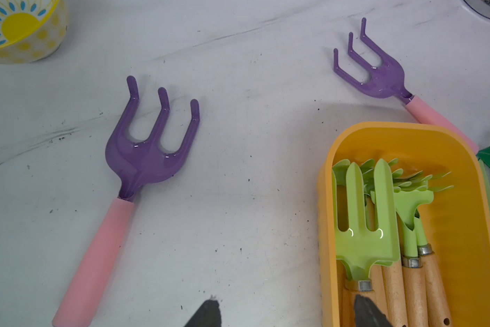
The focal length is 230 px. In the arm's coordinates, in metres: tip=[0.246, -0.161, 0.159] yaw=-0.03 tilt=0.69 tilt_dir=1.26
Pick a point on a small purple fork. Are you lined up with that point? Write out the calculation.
Small purple fork: pixel (141, 164)
Where the gripper would land, going straight down: (245, 255)
Gap right in the picture ≈ -0.104 m
Gap up in the picture ≈ 0.083 m
Picture right, in the arm's axes = (cos(yaw), sin(yaw)) = (cos(-0.03), sin(-0.03)) = (1.000, -0.030)
Picture up, in the arm's axes = (-sin(yaw), cos(yaw)) = (0.030, 1.000)
Move = gap right × picture right + gap up × picture up = -0.104 × (1.000, -0.030) + 0.083 × (0.030, 1.000) = (-0.102, 0.086) m
New position = tip + move = (0.246, -0.161) + (-0.102, 0.086) = (0.144, -0.075) m
Distance to move = √((-0.102)² + 0.086²) = 0.133 m
Lined up (within 0.02 m)? 0.133 ≥ 0.02, so no
